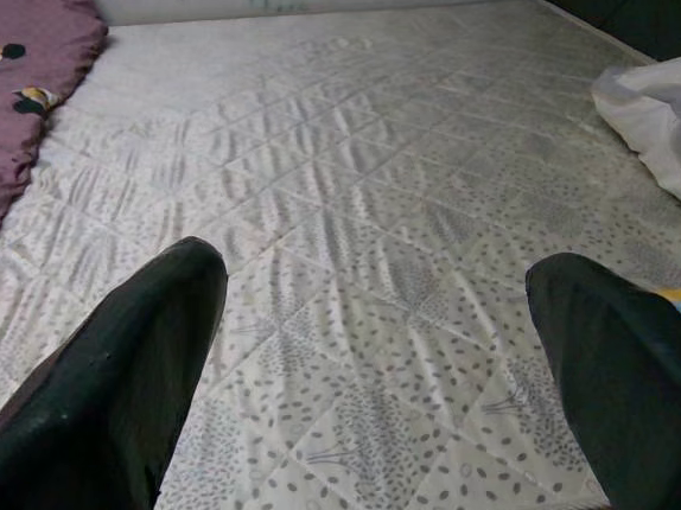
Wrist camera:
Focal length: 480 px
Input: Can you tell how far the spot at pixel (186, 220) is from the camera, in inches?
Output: Roughly 25.4 inches.
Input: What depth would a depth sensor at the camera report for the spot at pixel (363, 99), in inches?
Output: Roughly 36.2 inches.
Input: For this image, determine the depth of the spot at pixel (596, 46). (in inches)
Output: Roughly 44.0 inches.
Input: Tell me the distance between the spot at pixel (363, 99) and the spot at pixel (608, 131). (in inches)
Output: Roughly 17.1 inches.
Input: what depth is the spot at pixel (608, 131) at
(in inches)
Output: Roughly 32.4 inches.
